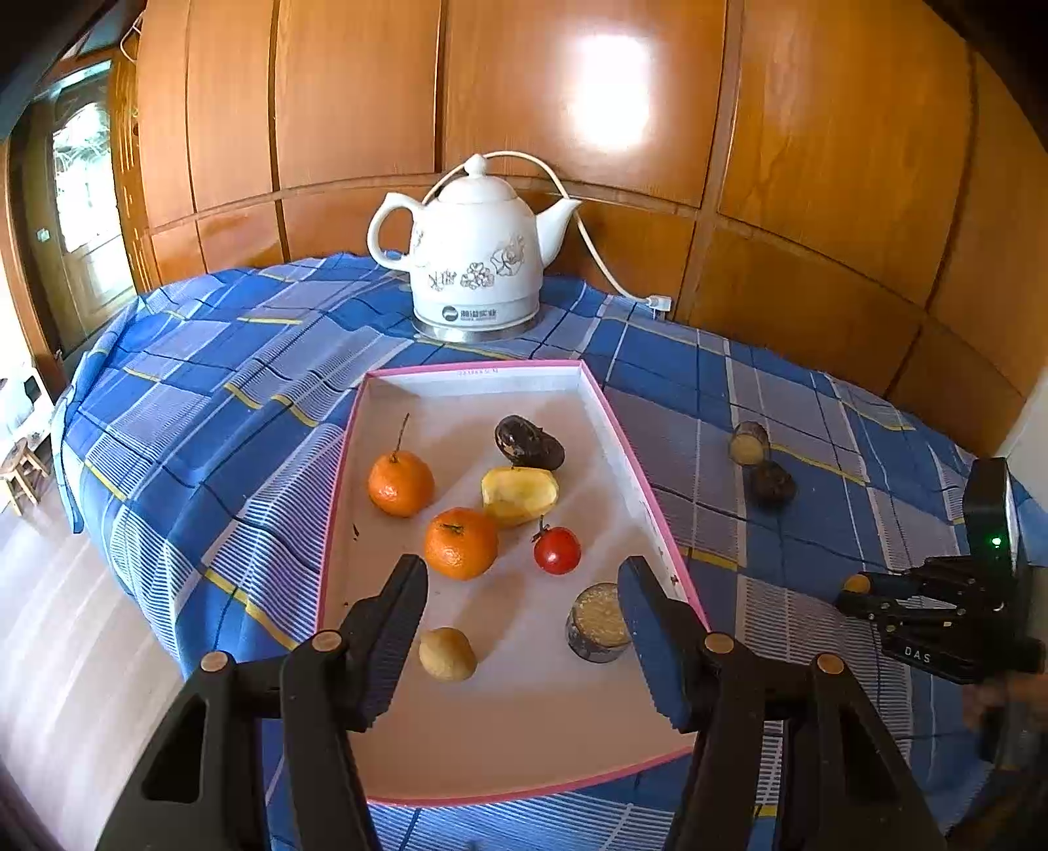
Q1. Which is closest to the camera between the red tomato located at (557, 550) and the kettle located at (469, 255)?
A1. Should be the red tomato.

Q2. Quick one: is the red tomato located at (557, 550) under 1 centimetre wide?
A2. No

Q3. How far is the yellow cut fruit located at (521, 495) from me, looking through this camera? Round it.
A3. Roughly 23 centimetres.

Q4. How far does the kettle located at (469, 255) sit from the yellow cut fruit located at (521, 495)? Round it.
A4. I get 25 centimetres.

